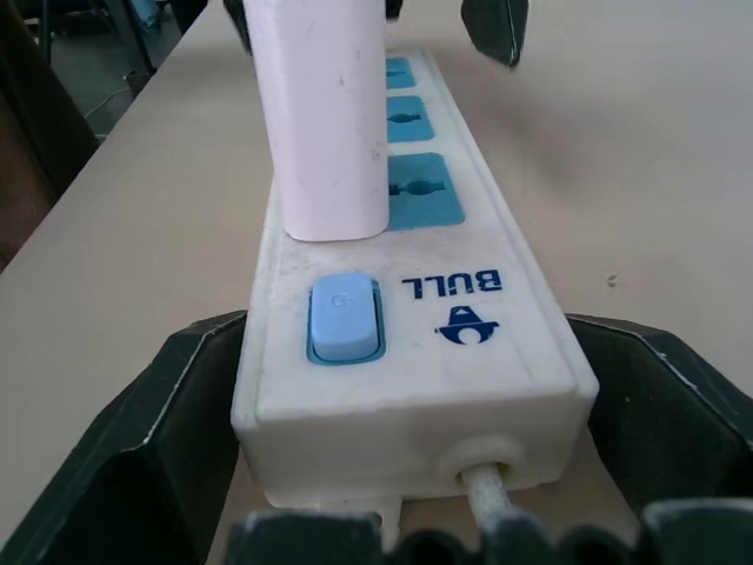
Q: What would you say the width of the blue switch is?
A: 1.1 cm
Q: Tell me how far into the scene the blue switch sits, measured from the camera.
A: 7.7 cm
